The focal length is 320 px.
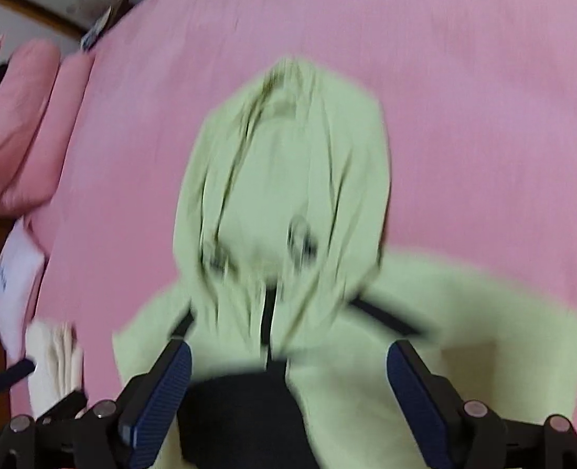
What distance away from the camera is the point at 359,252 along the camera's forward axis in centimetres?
25.9

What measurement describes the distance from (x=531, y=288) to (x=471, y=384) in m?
0.086

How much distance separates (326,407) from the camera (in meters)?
0.255

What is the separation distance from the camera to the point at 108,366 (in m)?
0.455

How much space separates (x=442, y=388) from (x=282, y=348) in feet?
0.735

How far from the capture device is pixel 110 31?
3.119 feet

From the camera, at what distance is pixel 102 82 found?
31.27 inches

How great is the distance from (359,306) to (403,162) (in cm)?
13.2

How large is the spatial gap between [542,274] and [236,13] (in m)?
0.595

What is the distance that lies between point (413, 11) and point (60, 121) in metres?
1.052

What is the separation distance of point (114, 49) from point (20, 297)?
83.5cm

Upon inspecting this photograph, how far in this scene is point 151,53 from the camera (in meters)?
0.635

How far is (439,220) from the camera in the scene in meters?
0.242

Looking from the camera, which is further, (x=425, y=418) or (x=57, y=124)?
(x=57, y=124)

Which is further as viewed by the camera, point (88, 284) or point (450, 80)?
point (88, 284)

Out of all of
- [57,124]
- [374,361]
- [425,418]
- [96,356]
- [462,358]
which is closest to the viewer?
[425,418]

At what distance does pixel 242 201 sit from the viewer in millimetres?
329

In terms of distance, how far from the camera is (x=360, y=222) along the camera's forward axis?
26.1 centimetres

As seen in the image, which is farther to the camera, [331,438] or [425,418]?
[331,438]

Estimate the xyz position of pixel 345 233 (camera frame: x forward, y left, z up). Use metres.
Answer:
(0.265, -0.048, 0.001)

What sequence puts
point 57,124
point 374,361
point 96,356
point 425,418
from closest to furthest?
point 425,418 → point 374,361 → point 96,356 → point 57,124

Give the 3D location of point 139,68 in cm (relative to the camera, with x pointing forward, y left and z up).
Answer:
(64.6, 35.6, 40.6)

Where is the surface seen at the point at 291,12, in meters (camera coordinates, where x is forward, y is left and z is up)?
(0.403, -0.005, 0.336)
